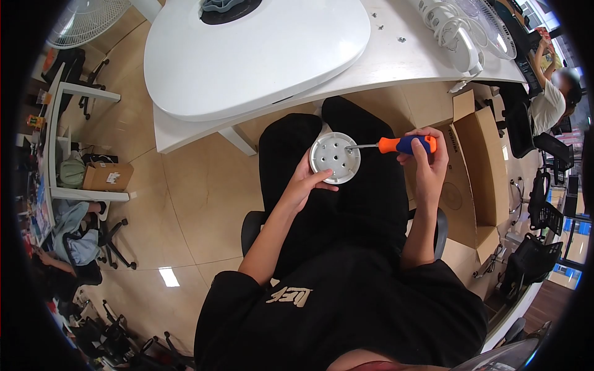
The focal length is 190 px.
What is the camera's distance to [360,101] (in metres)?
1.023

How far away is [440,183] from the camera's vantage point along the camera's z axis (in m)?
0.261

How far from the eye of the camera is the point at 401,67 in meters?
0.261

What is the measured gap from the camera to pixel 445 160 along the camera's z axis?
0.825ft

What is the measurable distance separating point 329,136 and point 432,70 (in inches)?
10.22

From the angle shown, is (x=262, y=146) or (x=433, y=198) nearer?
(x=433, y=198)

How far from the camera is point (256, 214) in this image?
486 millimetres

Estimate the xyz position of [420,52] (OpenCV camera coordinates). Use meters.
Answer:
(0.218, -0.229, 0.262)

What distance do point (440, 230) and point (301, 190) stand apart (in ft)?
1.464

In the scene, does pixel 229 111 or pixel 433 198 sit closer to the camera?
pixel 229 111

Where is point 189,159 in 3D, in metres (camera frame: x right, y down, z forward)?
(-0.659, -0.073, 0.925)

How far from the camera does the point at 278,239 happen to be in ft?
1.268

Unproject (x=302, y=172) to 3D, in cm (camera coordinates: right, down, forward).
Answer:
(-0.7, 0.0, 38.4)

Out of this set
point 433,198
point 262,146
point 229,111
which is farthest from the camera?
point 262,146

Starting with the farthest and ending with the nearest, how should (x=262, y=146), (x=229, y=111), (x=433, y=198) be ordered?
(x=262, y=146) → (x=433, y=198) → (x=229, y=111)

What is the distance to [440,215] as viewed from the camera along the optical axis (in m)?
0.472

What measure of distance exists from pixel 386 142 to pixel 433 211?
154 mm

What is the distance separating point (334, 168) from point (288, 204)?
0.389ft

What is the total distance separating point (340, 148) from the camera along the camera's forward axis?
0.391 meters

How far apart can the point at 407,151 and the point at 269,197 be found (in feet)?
1.249

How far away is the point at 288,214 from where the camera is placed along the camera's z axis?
383 mm

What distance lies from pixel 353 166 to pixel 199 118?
30.4cm
